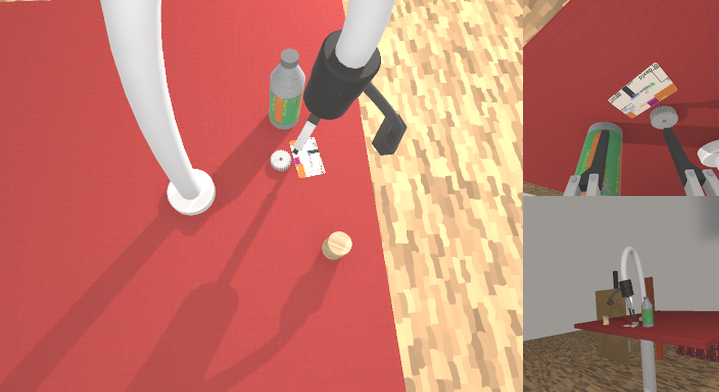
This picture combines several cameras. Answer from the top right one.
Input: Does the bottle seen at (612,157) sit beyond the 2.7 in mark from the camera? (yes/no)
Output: Yes.
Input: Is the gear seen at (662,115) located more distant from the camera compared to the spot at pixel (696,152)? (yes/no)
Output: No.
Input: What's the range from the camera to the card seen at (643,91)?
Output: The camera is 16.1 cm from the card seen at (643,91).
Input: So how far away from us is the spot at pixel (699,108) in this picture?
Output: Close to 17.6 cm.
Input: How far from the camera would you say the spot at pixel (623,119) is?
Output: Looks like 19.9 cm.
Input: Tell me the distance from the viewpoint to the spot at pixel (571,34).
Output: It's roughly 12.3 cm from the lens.
